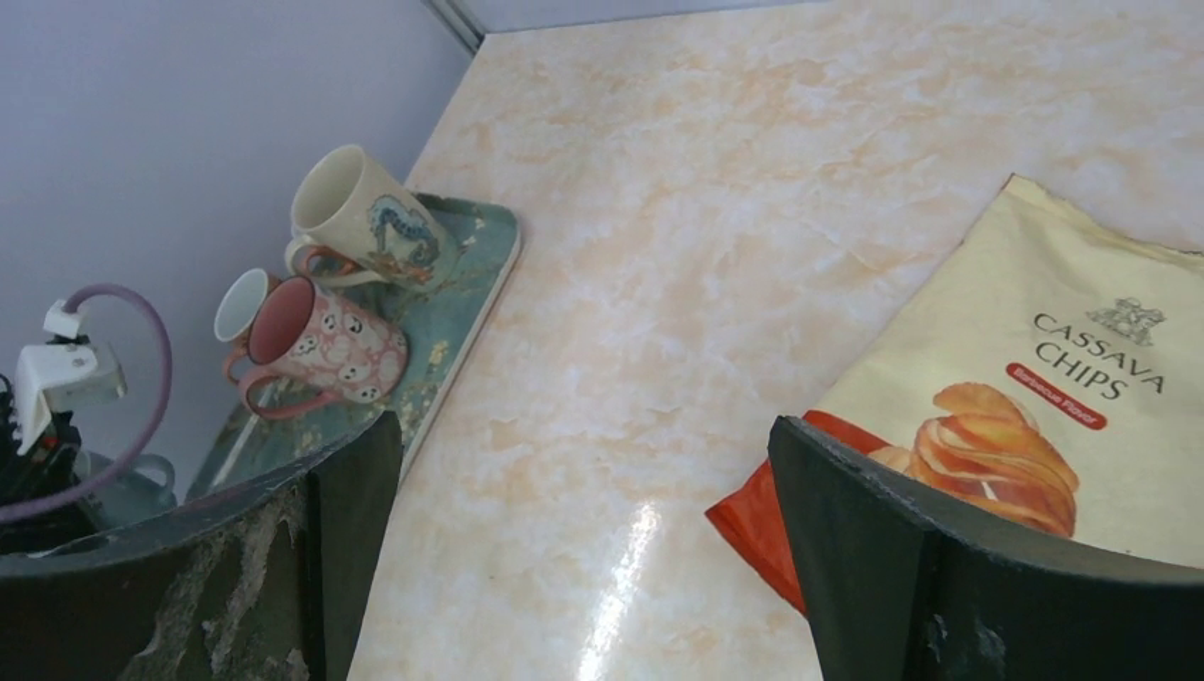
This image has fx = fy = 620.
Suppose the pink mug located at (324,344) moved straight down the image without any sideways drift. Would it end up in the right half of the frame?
No.
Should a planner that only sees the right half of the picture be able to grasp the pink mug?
No.
